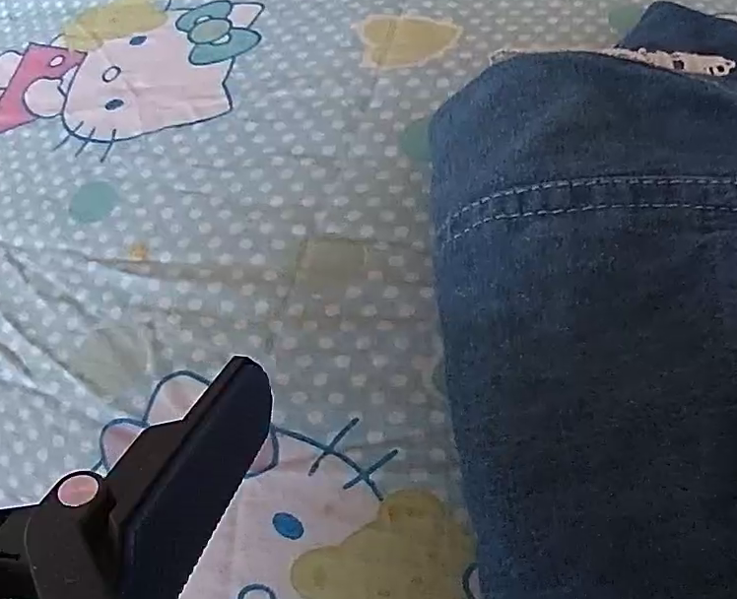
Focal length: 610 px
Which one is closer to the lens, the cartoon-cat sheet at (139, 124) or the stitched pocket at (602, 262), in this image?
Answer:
the stitched pocket
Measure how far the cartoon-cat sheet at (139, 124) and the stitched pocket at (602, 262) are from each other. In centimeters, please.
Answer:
15.6 centimeters
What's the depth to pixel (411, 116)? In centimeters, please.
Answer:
18.2 centimeters
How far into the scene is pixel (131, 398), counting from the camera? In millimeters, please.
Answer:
149 millimeters
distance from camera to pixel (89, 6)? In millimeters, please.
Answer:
220 millimeters
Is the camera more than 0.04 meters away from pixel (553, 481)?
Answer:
yes
